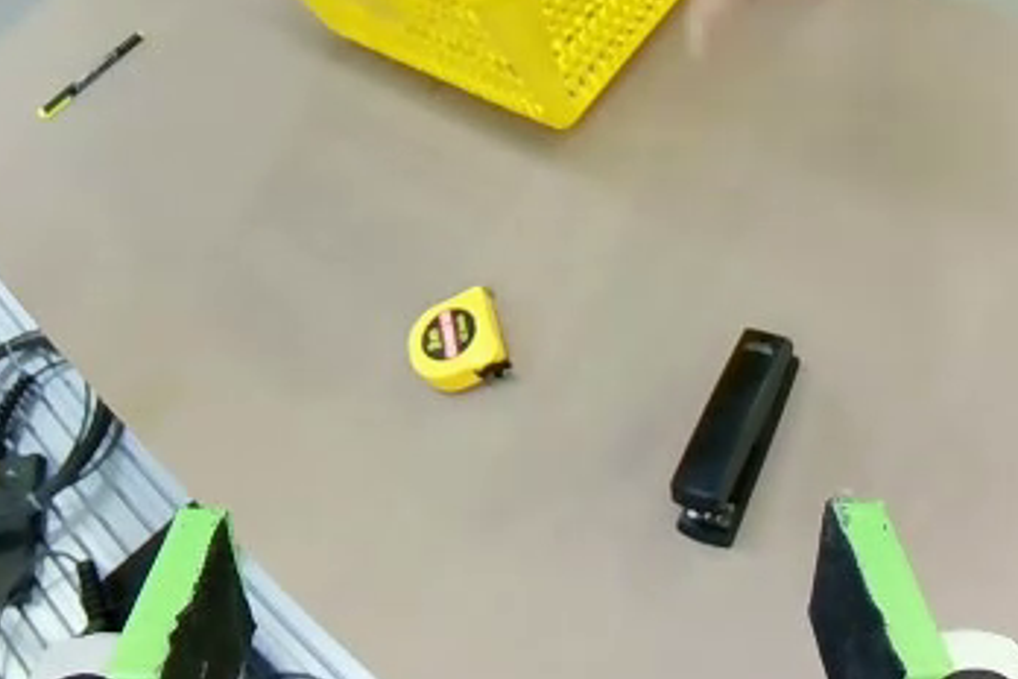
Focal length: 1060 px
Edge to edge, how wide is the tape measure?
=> about 59 millimeters
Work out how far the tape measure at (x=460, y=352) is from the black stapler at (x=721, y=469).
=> about 190 millimeters
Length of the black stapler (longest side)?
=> about 117 millimeters
